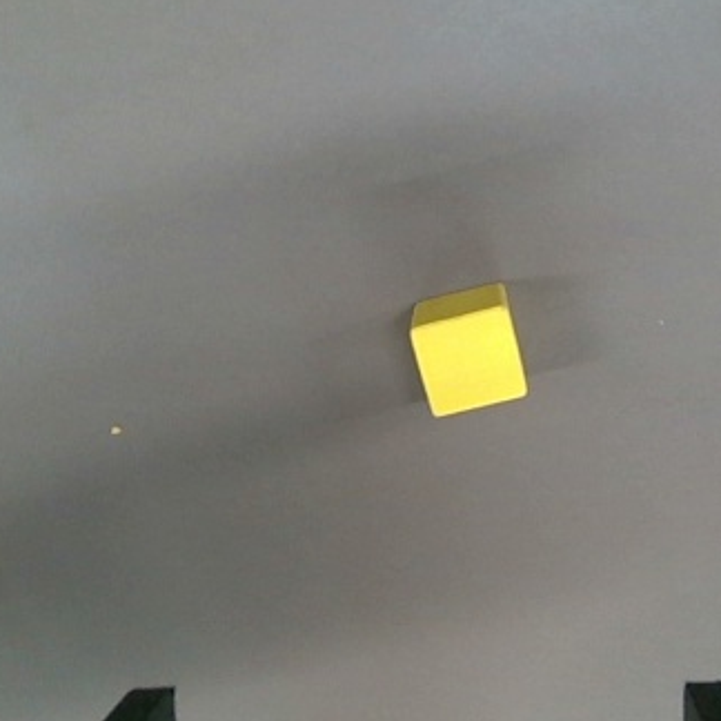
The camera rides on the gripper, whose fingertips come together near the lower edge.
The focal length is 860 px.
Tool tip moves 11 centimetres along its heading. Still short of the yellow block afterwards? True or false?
true
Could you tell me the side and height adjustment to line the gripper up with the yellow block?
right: 0.3 centimetres, up: 5.3 centimetres
